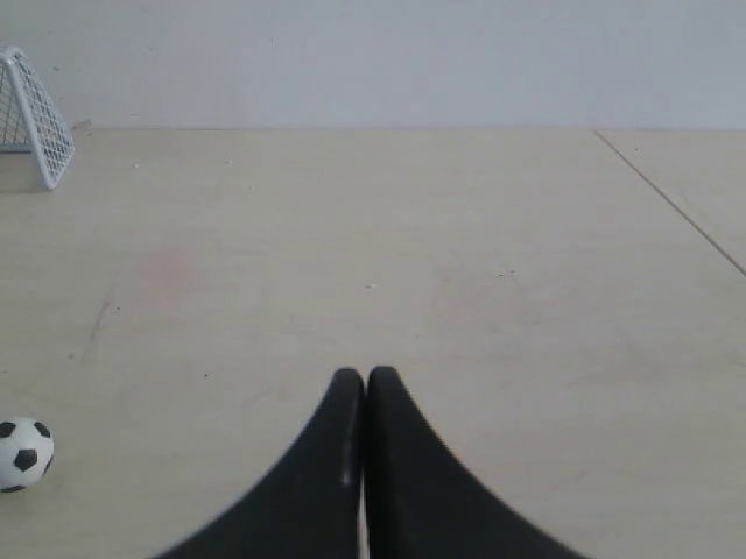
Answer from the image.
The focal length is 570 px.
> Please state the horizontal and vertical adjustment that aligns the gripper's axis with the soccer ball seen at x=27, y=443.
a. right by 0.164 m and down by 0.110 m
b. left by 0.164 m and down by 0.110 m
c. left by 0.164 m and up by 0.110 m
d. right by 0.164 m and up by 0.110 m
b. left by 0.164 m and down by 0.110 m
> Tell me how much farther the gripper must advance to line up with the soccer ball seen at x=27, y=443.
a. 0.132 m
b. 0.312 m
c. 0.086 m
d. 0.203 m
a. 0.132 m
